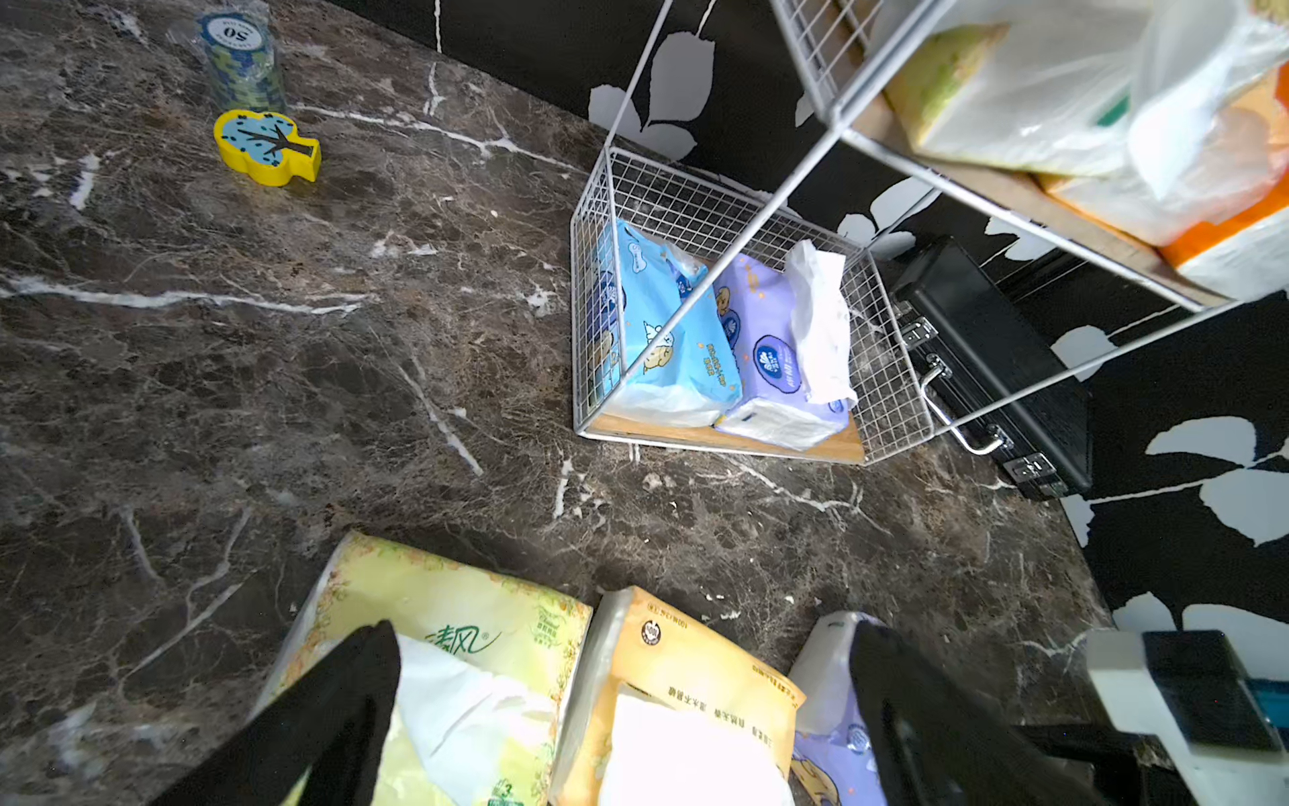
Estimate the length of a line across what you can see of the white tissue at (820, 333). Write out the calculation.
True span ≈ 12.4 cm
Edges: (812, 243), (827, 403)
Apparent span = √((827 - 812)² + (403 - 243)²) = 161 px
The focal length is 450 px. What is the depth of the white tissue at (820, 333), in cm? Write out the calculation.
Depth = focal length · true span / apparent span = 450 · 12.4 / 161 = 34.7 cm
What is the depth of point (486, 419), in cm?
30.2
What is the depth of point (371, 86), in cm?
37.9
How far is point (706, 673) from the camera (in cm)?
23.8
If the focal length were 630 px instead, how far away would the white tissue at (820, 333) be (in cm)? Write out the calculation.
Depth = focal length · true span / apparent span = 630 · 12.4 / 161 = 48.5 cm
